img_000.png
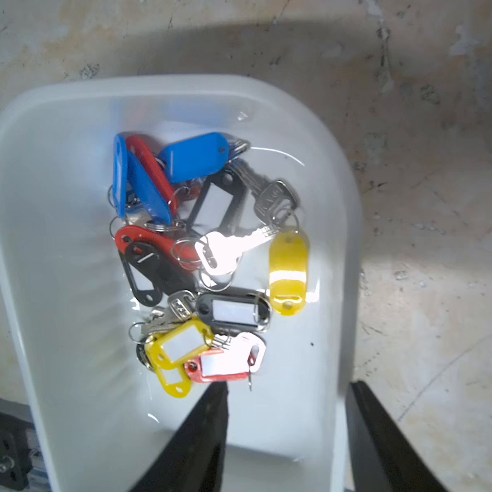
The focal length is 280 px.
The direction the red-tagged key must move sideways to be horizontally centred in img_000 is right.
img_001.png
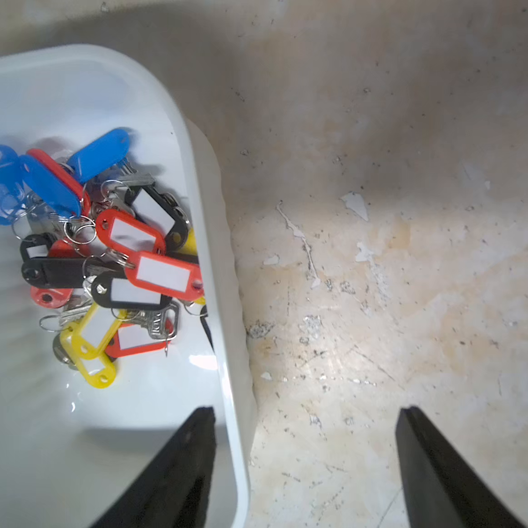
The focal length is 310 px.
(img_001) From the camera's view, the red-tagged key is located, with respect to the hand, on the left.
